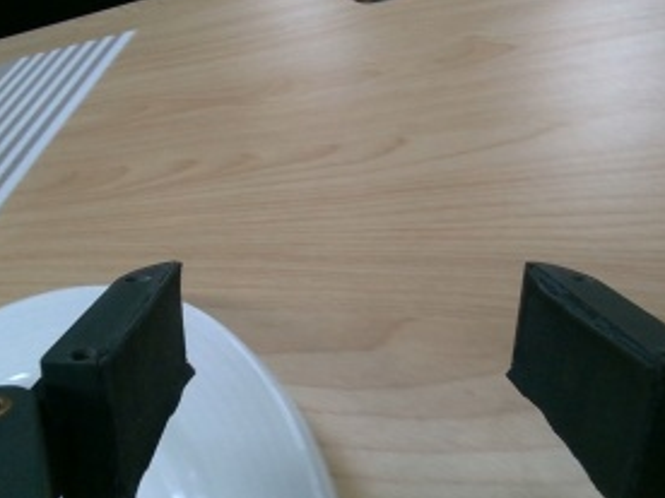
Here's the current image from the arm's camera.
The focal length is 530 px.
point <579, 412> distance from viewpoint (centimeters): 8.1
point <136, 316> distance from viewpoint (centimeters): 7.6
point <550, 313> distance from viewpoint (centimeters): 8.7
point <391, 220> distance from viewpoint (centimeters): 21.6
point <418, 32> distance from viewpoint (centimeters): 30.0
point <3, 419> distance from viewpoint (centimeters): 6.0
